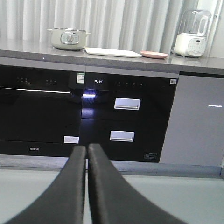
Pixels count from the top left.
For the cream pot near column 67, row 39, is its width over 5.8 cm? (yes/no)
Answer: yes
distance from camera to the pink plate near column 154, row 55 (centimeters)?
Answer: 155.3
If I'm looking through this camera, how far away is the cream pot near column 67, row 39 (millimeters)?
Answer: 1496
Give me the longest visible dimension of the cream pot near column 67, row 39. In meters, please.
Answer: 0.235
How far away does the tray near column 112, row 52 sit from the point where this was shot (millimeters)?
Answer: 1616
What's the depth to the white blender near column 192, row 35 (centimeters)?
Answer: 177.6
